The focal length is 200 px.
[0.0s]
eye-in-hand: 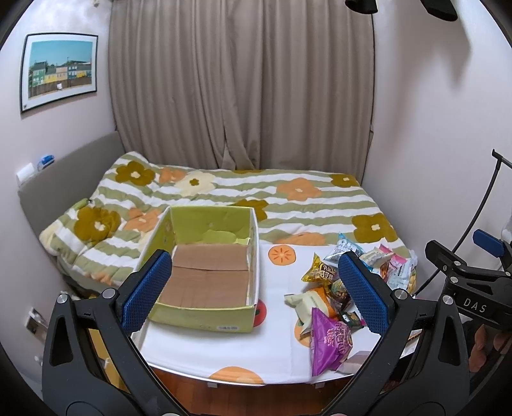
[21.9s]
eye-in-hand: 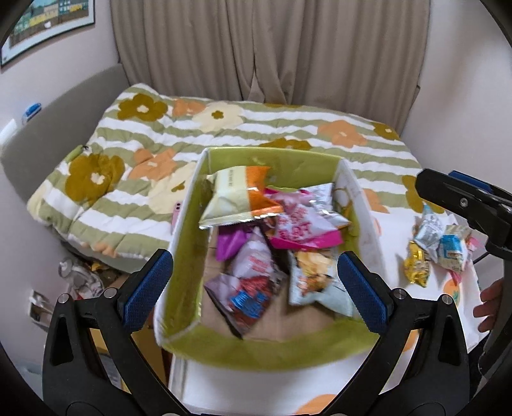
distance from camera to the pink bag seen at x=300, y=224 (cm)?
26 cm
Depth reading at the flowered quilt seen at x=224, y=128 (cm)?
97 cm
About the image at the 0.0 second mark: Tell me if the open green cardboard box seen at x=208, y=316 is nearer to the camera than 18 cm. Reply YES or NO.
NO
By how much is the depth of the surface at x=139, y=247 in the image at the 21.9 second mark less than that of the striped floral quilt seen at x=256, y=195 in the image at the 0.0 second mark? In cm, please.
74 cm
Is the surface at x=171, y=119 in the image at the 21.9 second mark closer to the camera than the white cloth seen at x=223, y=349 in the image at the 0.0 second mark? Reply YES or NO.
NO
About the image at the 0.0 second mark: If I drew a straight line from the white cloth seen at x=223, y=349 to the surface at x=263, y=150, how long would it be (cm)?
135 cm
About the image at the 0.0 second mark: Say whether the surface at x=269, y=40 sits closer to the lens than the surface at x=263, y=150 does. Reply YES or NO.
YES
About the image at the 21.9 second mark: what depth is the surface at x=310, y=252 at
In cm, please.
25 cm
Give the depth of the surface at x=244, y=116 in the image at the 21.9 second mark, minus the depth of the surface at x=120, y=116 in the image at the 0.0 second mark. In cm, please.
-17 cm
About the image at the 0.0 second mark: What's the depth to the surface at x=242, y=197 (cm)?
124 cm
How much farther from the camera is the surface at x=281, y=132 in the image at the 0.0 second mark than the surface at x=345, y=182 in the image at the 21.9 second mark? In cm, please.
104 cm
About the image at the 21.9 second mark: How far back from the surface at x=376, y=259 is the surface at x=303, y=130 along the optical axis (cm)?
77 cm
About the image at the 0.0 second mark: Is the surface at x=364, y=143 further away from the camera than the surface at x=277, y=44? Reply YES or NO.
YES
